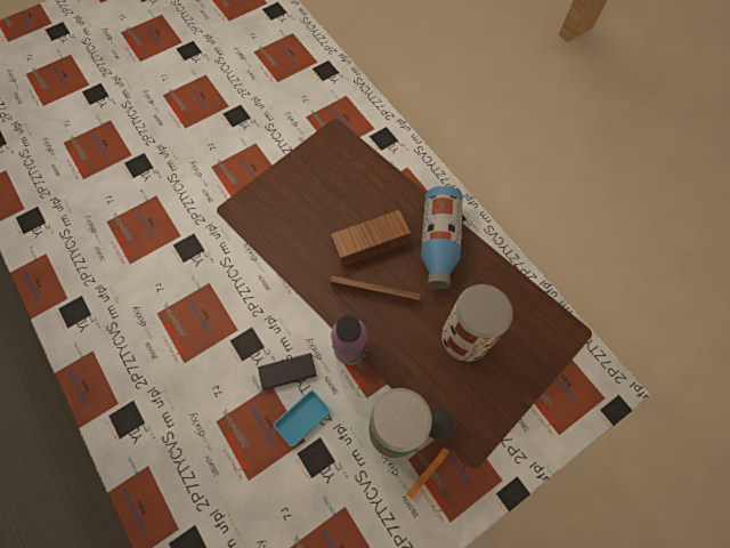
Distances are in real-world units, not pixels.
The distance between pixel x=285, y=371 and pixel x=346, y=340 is 119 mm.
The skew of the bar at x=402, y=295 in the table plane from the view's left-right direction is 12°.
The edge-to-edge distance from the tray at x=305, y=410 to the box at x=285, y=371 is 18 mm.
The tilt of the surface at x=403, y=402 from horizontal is 0°.
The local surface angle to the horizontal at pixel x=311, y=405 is 0°.
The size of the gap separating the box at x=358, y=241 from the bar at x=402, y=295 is 24 mm.
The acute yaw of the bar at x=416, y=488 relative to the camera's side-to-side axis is 48°.
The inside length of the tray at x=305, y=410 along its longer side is 63 mm.
